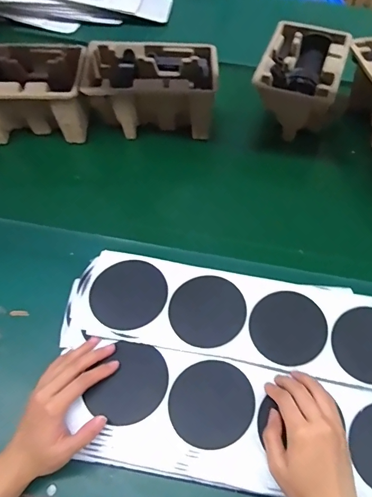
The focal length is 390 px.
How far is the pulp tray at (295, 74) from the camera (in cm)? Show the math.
Edges: (289, 21), (289, 141)
Actual span ≈ 23.2 cm
Span in pixels = 141 - 21 = 120 px
Depth = focal length · actual span / span in pixels = 390 · 23.2 / 120 = 75.4 cm
